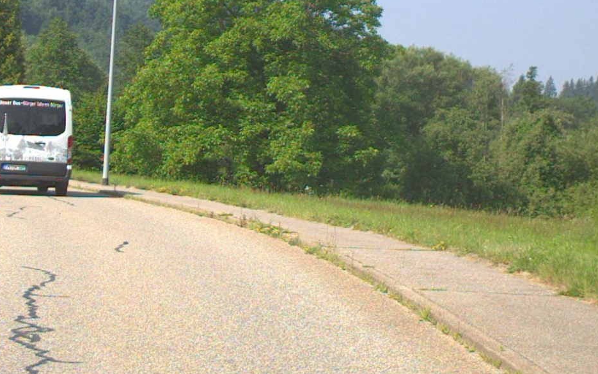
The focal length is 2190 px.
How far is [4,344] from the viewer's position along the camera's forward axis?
14208mm

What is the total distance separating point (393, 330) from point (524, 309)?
1517 millimetres

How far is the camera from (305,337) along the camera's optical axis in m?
15.1

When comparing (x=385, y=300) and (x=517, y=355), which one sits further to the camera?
(x=385, y=300)

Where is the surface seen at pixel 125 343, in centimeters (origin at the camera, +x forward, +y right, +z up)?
(1443, -114, -103)

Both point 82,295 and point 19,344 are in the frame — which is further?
point 82,295

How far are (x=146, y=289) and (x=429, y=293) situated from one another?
271 cm

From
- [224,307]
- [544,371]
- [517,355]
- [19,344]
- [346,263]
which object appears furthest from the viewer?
[346,263]

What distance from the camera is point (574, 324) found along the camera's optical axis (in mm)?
15600

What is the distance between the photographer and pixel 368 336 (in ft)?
50.0

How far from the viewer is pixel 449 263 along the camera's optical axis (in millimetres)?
22116

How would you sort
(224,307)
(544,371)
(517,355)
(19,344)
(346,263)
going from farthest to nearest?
(346,263), (224,307), (19,344), (517,355), (544,371)

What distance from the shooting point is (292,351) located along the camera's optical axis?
14.1 meters

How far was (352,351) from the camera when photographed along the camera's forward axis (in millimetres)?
14171

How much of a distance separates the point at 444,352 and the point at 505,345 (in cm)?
45

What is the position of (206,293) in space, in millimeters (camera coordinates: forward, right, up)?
(18905, -794, -909)

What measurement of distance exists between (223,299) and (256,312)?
1.19m

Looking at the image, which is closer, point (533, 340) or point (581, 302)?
point (533, 340)

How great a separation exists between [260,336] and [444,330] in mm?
1420

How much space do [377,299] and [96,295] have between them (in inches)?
92.9

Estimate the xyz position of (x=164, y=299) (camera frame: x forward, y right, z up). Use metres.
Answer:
(18.01, -1.10, -0.92)

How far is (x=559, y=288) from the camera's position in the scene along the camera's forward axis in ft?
63.3

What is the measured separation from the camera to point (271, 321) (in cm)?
1618
